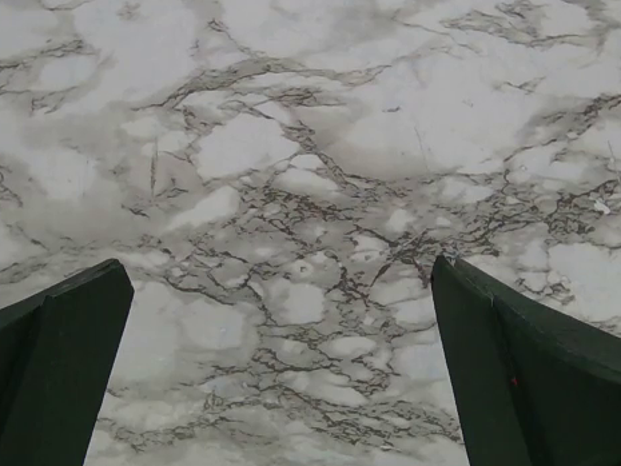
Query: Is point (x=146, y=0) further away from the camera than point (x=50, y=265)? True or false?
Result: true
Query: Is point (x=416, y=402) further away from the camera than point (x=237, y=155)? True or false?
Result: false
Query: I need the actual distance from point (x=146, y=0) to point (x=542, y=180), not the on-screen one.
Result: My estimate is 27.7 centimeters.
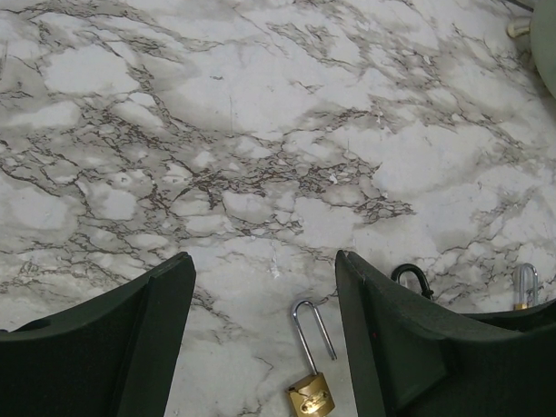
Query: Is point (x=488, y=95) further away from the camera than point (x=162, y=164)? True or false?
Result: true
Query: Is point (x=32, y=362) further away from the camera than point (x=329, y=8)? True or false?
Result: false
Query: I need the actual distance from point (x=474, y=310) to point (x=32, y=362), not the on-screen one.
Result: My estimate is 36.9 centimeters.
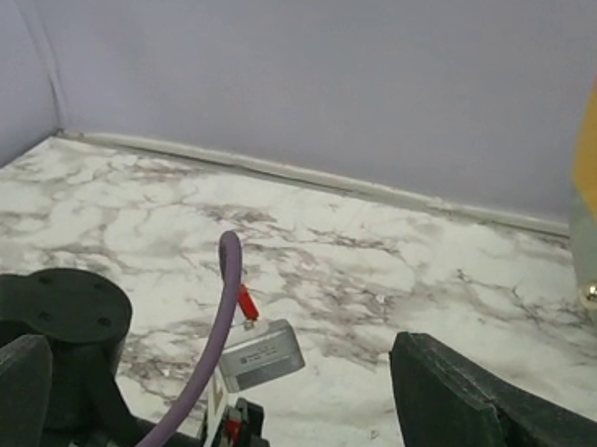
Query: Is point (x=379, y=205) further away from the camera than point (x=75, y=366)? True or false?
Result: true
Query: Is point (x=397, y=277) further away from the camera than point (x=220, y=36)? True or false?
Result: false
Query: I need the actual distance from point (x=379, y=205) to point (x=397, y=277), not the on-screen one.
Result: My estimate is 12.5 centimeters.
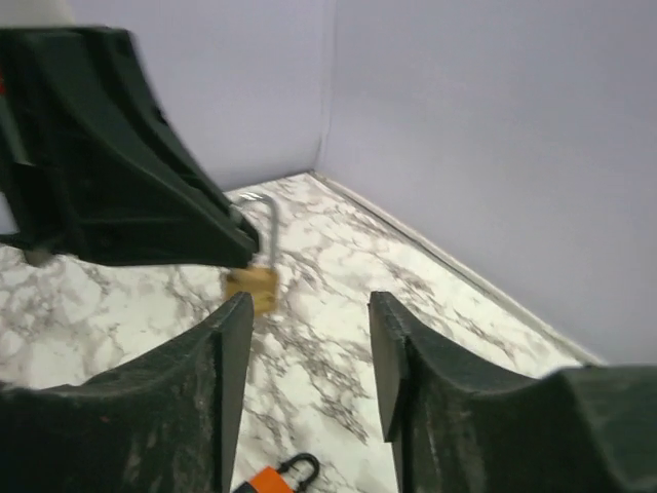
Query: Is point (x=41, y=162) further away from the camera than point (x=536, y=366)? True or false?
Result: false
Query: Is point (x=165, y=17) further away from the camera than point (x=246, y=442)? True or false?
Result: true
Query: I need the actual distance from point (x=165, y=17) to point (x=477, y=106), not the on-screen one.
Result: My estimate is 49.6 centimeters.
